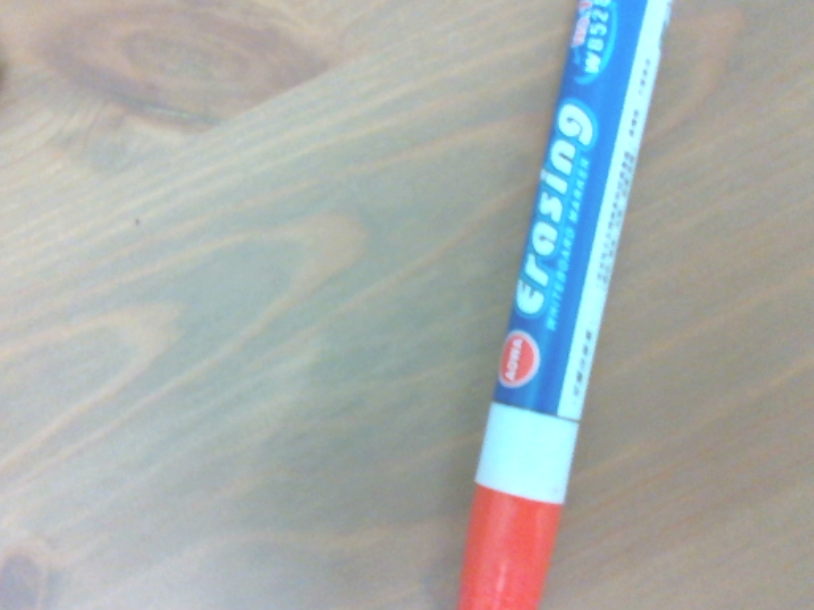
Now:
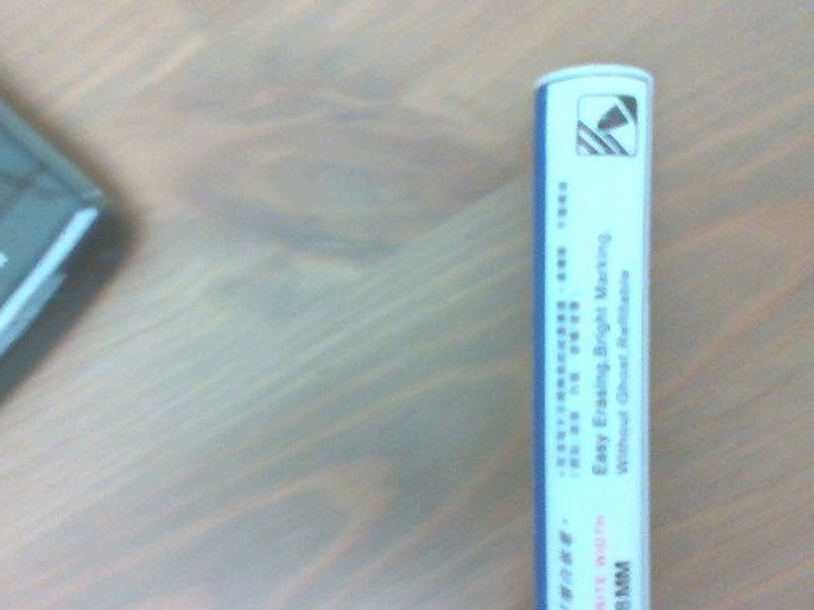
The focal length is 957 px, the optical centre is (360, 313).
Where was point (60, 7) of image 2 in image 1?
out of view
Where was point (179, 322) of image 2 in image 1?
[17, 169]
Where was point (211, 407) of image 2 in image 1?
[39, 245]
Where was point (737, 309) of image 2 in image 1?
[485, 198]
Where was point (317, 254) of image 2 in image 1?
[143, 121]
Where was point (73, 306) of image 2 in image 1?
out of view
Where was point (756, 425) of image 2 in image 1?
[491, 294]
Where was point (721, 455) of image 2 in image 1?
[461, 317]
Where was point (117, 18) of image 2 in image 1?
out of view
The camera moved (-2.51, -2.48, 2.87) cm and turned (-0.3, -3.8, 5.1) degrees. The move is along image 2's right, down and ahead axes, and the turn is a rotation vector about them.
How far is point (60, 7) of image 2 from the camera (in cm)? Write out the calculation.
In image 1: out of view, so can't triangulate
Estimated depth ~ 16.3 cm
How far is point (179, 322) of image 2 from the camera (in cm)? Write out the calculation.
In image 1: (17, 169)
Lens distortion: small
Without the rotation = (17, 169) rotated by (0.3, 3.8, -5.1) degrees = (75, 195)
Parallax in y = 195 - 322 = -127 px
Pixels from centre = 195 - 313 = -118 px
Depth = (focal length * move down - pixels from centre * move ahead) / parallax = (957 * (-2.48) - (-118) * 2.87) / (-127) = (-2373.36 - (-338.66)) / (-127) = -2034.7 / (-127) = 16.0 cm
